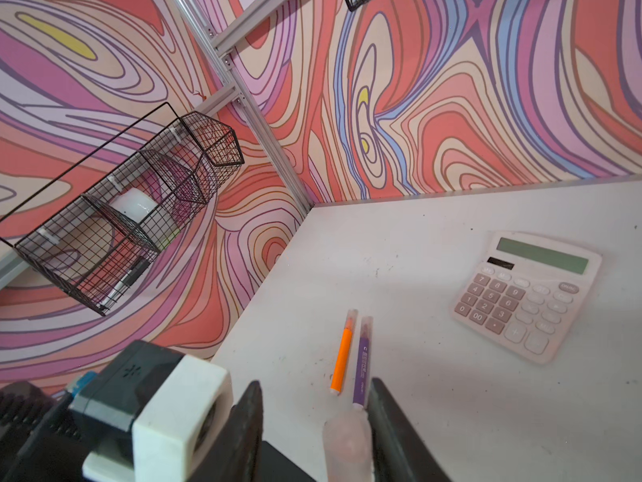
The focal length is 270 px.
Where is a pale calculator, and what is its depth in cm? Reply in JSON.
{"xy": [522, 297], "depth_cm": 34.8}
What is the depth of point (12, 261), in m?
0.413
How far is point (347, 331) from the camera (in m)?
0.460
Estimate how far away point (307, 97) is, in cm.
64.3
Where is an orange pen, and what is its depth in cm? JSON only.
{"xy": [340, 367], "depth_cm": 42.1}
